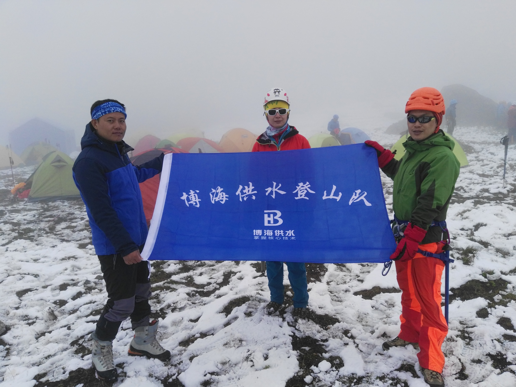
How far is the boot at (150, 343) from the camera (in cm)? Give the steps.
Edge pixels: (128, 352), (170, 352)
Real size ≈ 28.4 cm
Size in pixels = 170 − 128 = 42 px
Focal length ≈ 420 px
Depth = focal length × real size ÷ size in pixels = 420 × 28.4 ÷ 42 = 284.0 cm
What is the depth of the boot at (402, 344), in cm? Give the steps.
Edge pixels: (382, 344), (418, 343)
Real size ≈ 24.2 cm
Size in pixels = √((418 − 382)² + (344 − 343)²) = 36 px
Depth = focal length × real size ÷ size in pixels = 420 × 24.2 ÷ 36 = 282.3 cm
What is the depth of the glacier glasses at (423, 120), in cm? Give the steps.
Edge pixels: (406, 117), (435, 117)
Real size ≈ 16.9 cm
Size in pixels = 435 − 406 = 29 px
Depth = focal length × real size ÷ size in pixels = 420 × 16.9 ÷ 29 = 244.8 cm
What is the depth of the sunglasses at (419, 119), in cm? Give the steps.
Edge pixels: (406, 117), (435, 117)
Real size ≈ 16.9 cm
Size in pixels = 435 − 406 = 29 px
Depth = focal length × real size ÷ size in pixels = 420 × 16.9 ÷ 29 = 244.8 cm
